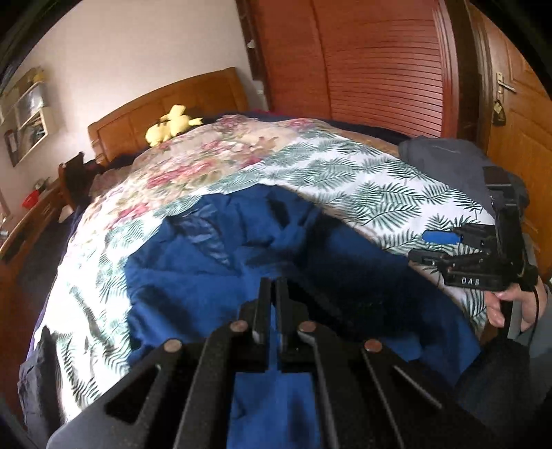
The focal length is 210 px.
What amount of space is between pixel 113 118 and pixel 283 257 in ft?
6.277

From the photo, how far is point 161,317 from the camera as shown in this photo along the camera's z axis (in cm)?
27.1

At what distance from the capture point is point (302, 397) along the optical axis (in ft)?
0.538

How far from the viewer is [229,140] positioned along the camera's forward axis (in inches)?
43.46

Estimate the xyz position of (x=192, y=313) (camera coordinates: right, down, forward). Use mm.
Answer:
(-126, 131, 295)

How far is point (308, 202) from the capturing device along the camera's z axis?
439 mm

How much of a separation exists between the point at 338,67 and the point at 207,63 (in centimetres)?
132.5

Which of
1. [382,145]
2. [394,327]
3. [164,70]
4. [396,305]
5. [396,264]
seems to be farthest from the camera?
[164,70]

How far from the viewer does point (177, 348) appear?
0.064 m

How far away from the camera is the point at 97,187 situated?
3.448 feet

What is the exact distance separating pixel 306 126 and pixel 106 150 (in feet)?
5.381

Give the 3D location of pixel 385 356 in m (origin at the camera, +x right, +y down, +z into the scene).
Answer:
(0.041, 0.047, 0.060)

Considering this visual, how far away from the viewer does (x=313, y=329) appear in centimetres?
7.8

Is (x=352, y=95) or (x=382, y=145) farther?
(x=352, y=95)

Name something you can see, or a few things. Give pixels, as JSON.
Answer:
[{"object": "shirt", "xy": [262, 249]}]

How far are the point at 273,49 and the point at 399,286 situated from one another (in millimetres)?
1622

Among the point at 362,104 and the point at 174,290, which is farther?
the point at 362,104

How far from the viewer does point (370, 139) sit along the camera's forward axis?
24.91 inches
